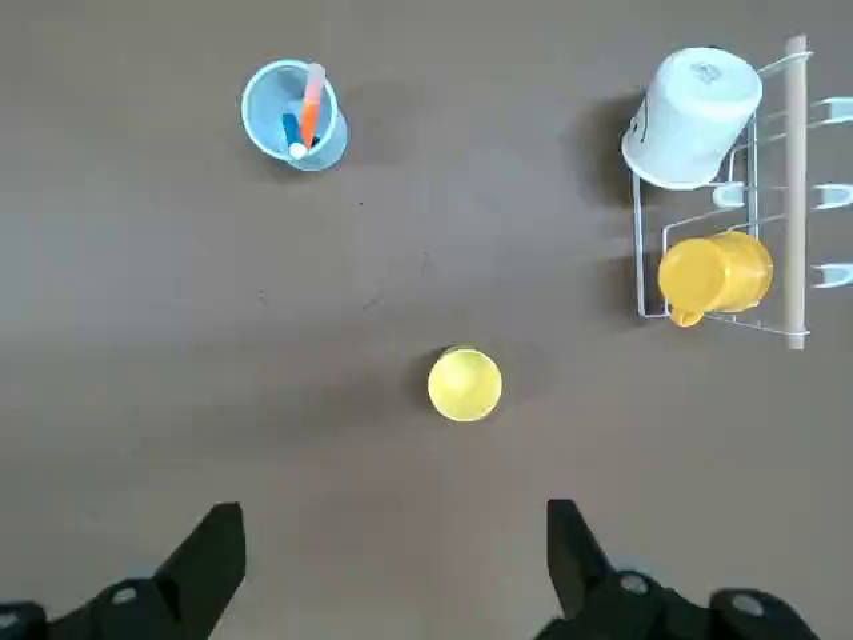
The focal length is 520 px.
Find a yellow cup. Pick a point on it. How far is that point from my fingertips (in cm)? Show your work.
Where the fingertips would meet: pixel (399, 503), depth: about 15.6 cm
Yellow cup: pixel (464, 383), depth: about 54.3 cm
Ahead = object depth - fingertip depth = 54.3 - 15.6 = 38.7 cm
Right of the fingertips: about 4.7 cm
Down from the fingertips: about 0.9 cm
Total distance = sqrt(ahead^2 + right^2 + down^2) = sqrt(38.7^2 + 4.7^2 + 0.9^2) = 39.0 cm
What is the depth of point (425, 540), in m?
0.651
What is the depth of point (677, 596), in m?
0.100
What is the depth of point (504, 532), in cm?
64.8
